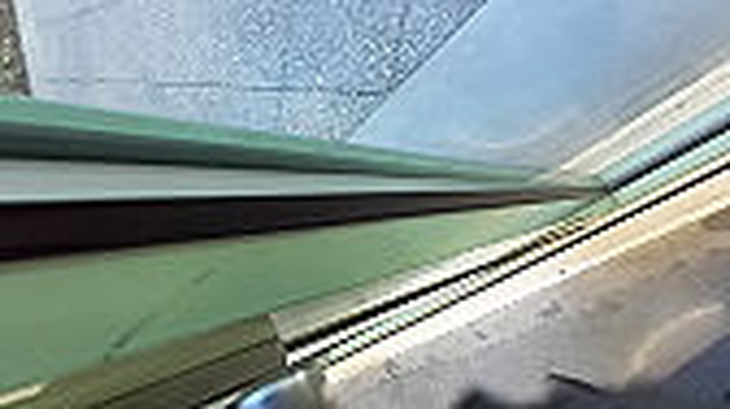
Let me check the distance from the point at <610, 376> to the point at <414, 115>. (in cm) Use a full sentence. The direct distance between the point at <610, 376> and the point at <414, 115> works out to 78.4 cm.
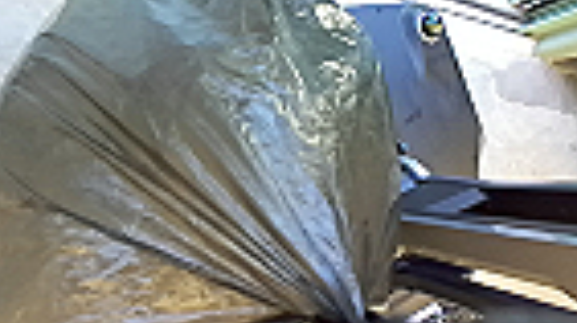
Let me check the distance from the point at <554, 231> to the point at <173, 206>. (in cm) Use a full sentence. The direct distance between the point at <554, 231> and the point at <173, 206> works out to 19.1 cm.
